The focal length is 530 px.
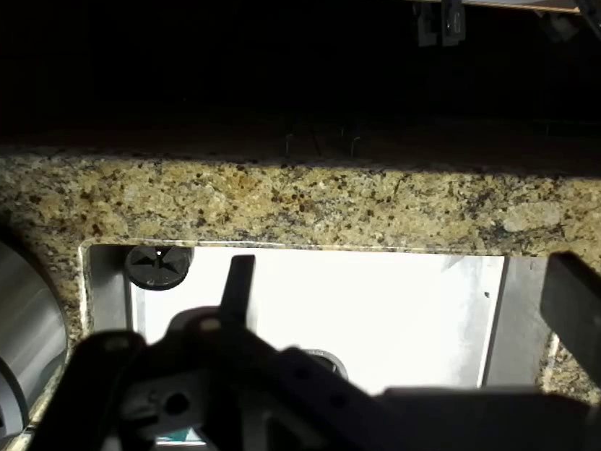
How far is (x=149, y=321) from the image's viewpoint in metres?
0.744

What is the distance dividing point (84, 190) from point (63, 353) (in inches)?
6.58

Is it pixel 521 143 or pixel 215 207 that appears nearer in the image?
pixel 215 207

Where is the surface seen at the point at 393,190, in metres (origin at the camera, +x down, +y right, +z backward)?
(-0.036, 0.094, -0.537)

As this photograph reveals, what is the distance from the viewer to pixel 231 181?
20.88 inches

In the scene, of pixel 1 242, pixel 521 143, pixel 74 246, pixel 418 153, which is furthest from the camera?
pixel 521 143

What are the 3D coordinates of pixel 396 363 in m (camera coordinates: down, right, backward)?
(0.206, 0.144, -0.790)

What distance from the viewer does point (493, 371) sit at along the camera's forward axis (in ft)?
2.530

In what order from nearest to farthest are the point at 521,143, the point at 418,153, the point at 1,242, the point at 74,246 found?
1. the point at 1,242
2. the point at 74,246
3. the point at 418,153
4. the point at 521,143

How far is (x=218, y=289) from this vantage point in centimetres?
73.3

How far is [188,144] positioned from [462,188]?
0.299 metres

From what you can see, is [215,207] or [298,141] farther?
[298,141]

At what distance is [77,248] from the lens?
0.548 meters

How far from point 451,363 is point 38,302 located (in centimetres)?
57.3

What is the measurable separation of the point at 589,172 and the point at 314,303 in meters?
0.383

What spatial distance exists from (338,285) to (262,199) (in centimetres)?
25.0

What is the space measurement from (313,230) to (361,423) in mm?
471

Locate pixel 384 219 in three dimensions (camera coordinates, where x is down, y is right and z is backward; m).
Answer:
(-0.006, 0.087, -0.548)

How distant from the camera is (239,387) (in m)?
0.094

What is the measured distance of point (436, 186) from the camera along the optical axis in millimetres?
536

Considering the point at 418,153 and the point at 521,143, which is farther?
the point at 521,143

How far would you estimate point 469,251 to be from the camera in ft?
1.834

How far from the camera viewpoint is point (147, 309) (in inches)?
29.04
